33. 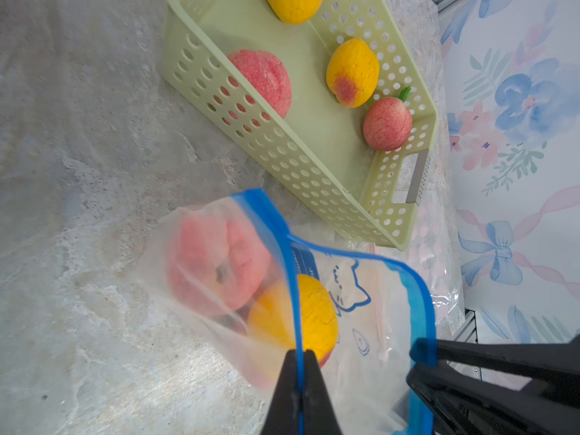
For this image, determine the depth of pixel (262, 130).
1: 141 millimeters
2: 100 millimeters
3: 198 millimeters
3
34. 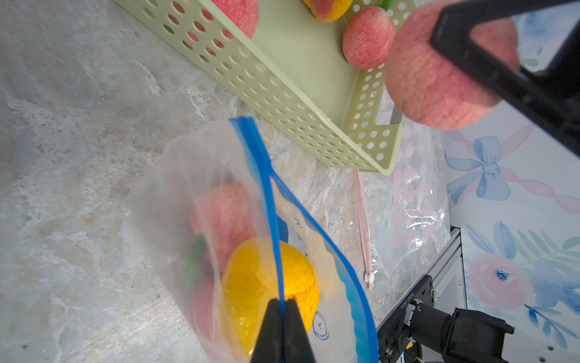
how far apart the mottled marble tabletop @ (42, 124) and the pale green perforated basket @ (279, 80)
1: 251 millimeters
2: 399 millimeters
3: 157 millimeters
3
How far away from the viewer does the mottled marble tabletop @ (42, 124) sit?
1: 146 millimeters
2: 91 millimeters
1
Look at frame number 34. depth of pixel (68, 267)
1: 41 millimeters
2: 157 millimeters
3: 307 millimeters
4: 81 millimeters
2
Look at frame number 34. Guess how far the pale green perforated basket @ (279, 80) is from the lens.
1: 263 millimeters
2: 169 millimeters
2
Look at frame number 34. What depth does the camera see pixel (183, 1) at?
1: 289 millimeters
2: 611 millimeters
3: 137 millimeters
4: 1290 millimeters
3
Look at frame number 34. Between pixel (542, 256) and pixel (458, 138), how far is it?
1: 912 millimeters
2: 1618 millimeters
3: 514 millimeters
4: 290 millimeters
4
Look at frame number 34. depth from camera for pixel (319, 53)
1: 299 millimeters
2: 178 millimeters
1
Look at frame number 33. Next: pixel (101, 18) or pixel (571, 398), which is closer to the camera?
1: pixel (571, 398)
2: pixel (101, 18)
1
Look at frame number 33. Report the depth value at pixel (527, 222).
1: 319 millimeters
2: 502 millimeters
2
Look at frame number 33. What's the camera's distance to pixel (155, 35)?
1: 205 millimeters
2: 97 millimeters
1
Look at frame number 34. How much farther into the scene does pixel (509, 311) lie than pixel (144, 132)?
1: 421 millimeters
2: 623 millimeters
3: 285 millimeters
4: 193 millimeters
1
